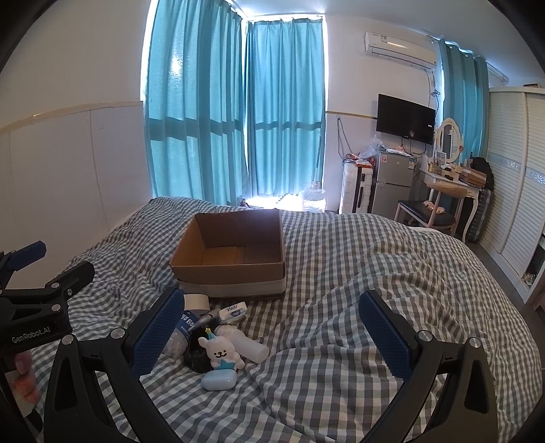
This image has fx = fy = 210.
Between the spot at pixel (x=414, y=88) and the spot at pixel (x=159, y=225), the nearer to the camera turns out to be the spot at pixel (x=159, y=225).
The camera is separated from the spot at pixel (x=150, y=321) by 72 millimetres.
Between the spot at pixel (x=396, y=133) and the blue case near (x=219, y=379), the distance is 2296 millimetres.
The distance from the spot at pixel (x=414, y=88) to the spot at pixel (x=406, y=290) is 2321 millimetres.
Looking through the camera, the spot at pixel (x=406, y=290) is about 301 millimetres away.
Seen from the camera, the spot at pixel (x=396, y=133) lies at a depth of 1689 millimetres.
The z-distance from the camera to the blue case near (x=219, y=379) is 232 millimetres.
